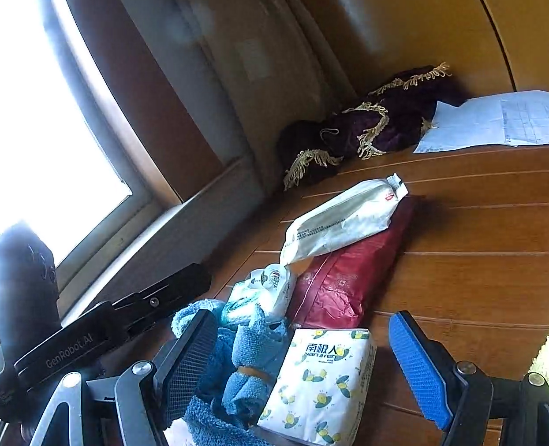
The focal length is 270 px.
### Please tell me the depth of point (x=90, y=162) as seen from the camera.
Roughly 41.2 cm.

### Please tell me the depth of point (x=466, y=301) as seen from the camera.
Roughly 13.9 cm.

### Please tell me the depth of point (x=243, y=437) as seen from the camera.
Roughly 12.4 cm.

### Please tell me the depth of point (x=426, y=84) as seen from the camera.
Roughly 41.7 cm.

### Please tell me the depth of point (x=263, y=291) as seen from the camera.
Roughly 22.1 cm.

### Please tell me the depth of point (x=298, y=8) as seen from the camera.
Roughly 50.9 cm.

